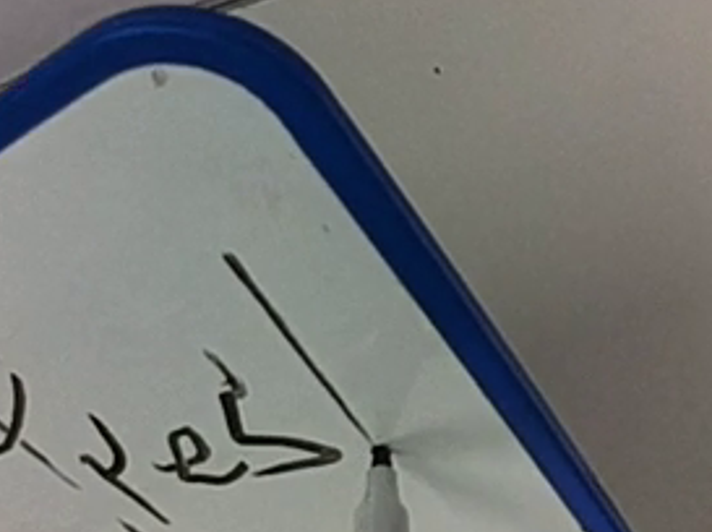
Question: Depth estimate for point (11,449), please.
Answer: 0.150 meters

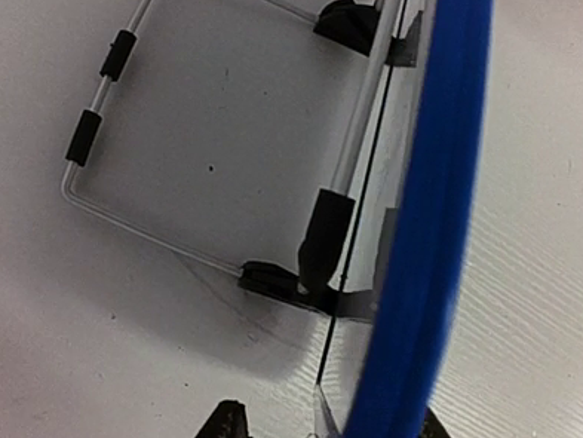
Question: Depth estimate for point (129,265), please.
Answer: 0.243 meters

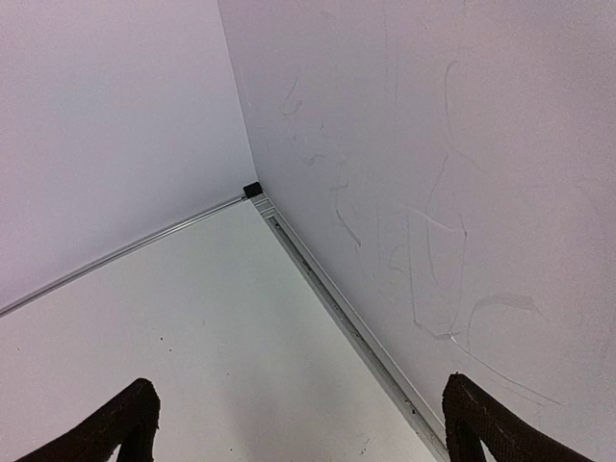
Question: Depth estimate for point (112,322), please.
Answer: 0.401 meters

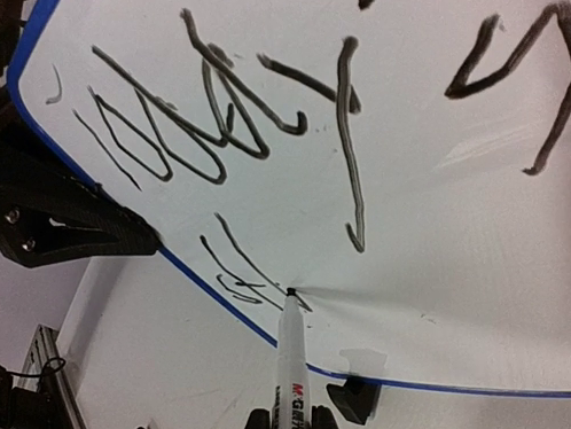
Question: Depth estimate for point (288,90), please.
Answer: 0.073 meters

